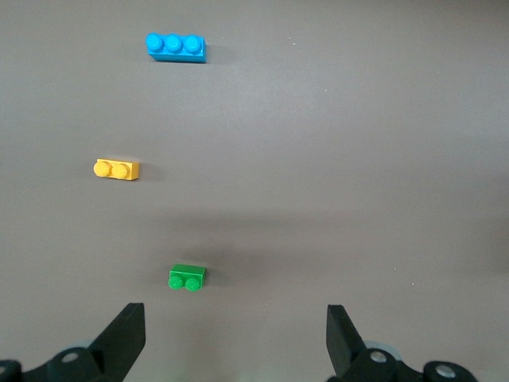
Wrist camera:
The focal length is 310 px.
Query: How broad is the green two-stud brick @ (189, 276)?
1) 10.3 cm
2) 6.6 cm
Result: 2)
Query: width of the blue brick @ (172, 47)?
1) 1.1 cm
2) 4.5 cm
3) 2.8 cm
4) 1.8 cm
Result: 2)
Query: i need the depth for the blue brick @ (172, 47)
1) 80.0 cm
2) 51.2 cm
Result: 2)
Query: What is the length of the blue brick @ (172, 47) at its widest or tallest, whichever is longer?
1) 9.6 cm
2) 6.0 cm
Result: 1)
